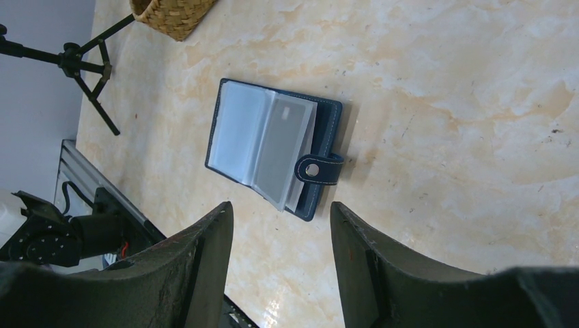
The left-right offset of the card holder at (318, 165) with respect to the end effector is 26 millimetres right.
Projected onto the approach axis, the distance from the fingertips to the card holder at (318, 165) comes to 66 millimetres.
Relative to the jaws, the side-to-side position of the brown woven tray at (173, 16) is 129 millimetres left.
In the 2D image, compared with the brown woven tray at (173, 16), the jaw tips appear lower.
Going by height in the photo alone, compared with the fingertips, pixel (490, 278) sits lower.
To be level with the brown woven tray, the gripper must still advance 269 millimetres.
